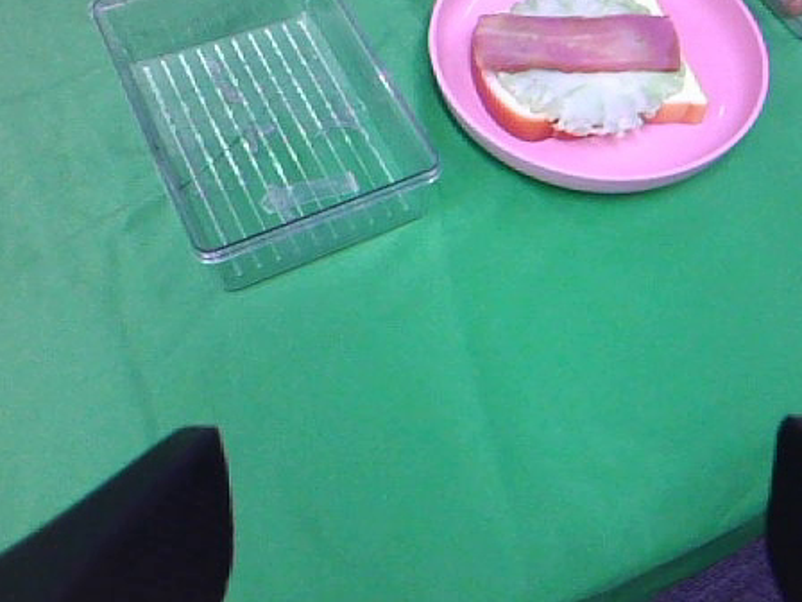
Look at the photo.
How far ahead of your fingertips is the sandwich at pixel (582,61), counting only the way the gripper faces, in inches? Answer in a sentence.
Only counting the approach direction, the sandwich at pixel (582,61) is forward of the fingertip plane by 17.3 in.
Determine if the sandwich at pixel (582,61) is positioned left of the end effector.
no
